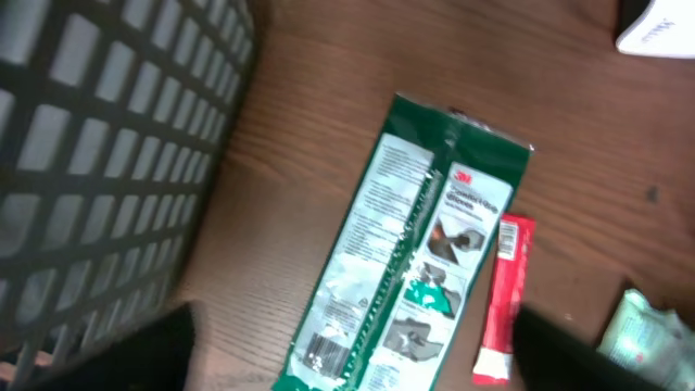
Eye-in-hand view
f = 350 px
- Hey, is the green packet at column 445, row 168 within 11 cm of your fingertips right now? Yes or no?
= No.
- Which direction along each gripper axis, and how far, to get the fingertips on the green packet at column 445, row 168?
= Right 8.8 cm / down 4.9 cm / forward 23.3 cm.
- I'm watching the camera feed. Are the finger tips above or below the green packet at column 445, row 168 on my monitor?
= Below.
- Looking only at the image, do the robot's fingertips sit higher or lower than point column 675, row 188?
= Lower.
